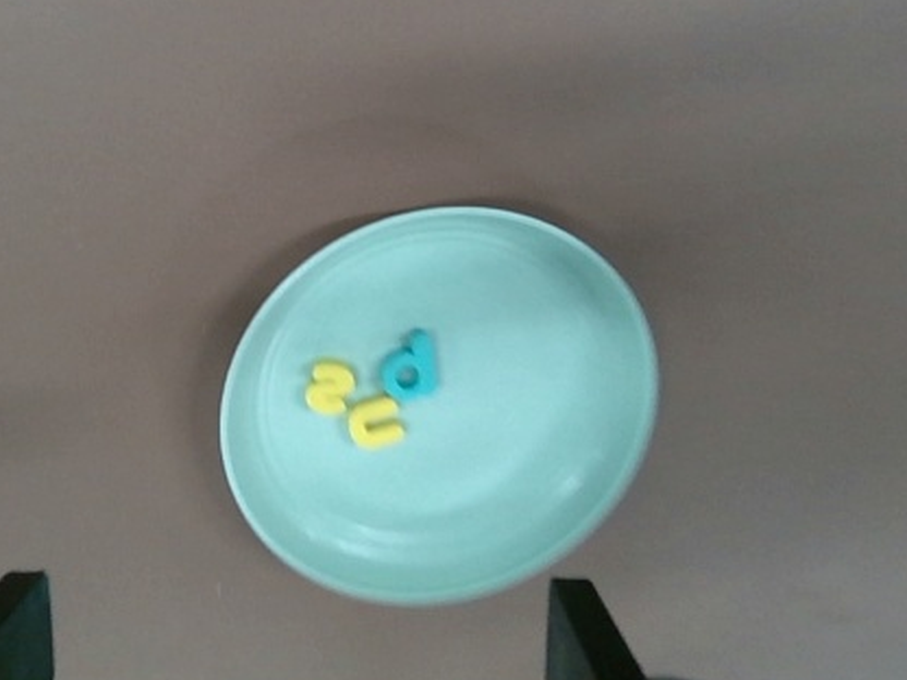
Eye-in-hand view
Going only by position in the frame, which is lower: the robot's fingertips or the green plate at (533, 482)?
the robot's fingertips
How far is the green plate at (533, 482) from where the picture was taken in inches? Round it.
16
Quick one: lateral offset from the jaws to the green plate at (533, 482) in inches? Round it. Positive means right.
4
